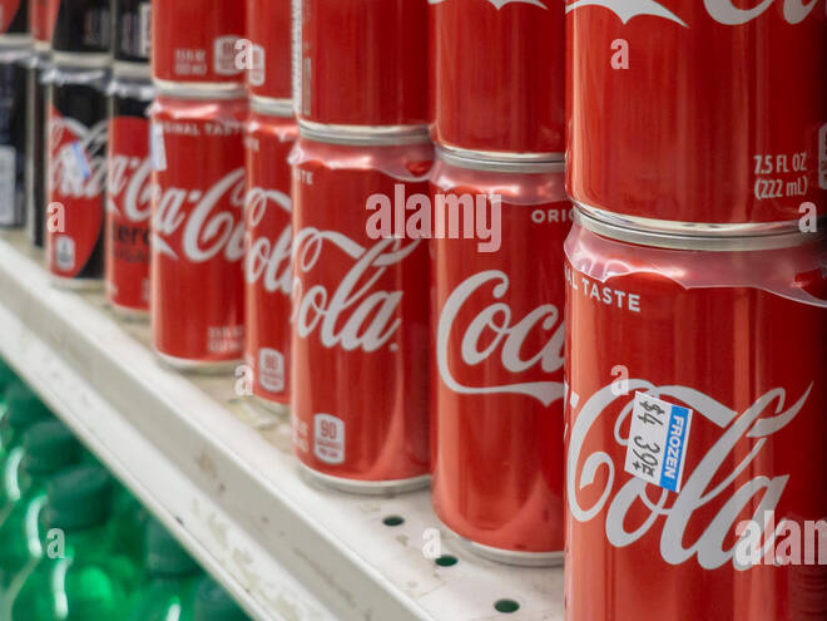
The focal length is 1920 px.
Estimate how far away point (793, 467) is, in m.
0.479
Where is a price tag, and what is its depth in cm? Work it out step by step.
Pixel: (657, 440)
Opposite edges: (654, 394), (660, 487)
Size in the image = √((660 − 654)² + (487 − 394)²) = 93 px
Actual size ≈ 2.3 cm
Depth = focal length × actual size ÷ size in the image = 1920 × 2.3 ÷ 93 = 47.5 cm
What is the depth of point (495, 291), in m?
0.564
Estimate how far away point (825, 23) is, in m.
0.479
